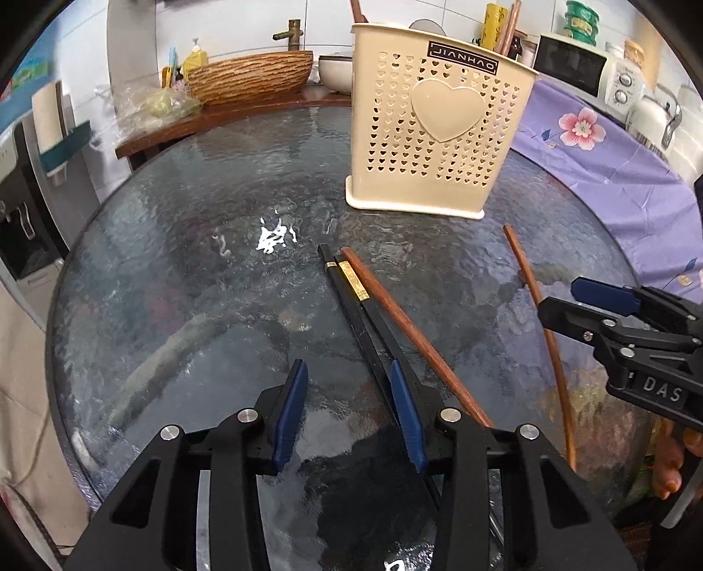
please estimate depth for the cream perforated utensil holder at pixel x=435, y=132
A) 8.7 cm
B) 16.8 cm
B
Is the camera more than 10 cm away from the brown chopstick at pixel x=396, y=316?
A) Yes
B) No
A
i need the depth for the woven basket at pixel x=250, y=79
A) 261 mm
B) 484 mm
B
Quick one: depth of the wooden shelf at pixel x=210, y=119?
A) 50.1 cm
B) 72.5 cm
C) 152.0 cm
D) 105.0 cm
A
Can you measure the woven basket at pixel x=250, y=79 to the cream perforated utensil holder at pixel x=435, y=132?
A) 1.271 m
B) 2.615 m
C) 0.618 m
C
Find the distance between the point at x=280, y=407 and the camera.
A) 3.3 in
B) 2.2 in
A
